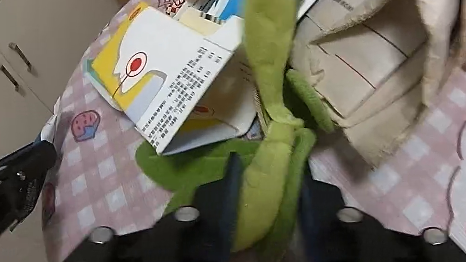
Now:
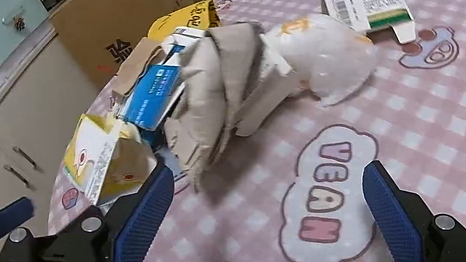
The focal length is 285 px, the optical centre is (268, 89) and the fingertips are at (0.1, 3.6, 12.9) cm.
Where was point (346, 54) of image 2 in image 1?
out of view
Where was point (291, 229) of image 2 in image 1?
[458, 225]
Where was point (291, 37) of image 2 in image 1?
out of view
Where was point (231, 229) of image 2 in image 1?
[384, 220]
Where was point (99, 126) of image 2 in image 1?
[182, 22]
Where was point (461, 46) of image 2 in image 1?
out of view
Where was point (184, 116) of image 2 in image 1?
[331, 45]
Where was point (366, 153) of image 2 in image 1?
out of view
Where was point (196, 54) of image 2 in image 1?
out of view
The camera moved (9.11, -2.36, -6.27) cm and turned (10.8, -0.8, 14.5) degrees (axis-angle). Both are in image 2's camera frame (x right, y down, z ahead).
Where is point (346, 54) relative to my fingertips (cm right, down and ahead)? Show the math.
Match in image 1: out of view, so can't triangulate
Depth by eye ≈ 19.1 cm
Right of the camera ≈ 5.4 cm
Down from the camera ≈ -2.4 cm
Offset = (right, down, depth) - fingertips = (5.4, -2.4, 19.1) - (0.1, 3.6, 12.9) = (5.3, -6.0, 6.2) cm
Between the fingers? no
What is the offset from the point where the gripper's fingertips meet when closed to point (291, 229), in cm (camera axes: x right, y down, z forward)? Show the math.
Match in image 1: (458, 225)
Lens distortion: too large to triangulate
Depth by eye ≈ 14.8 cm
Right of the camera ≈ 1.3 cm
Down from the camera ≈ 8.0 cm
Offset = (right, down, depth) - fingertips = (1.3, 8.0, 14.8) - (0.1, 3.6, 12.9) = (1.2, 4.4, 1.9) cm
Between the fingers? no
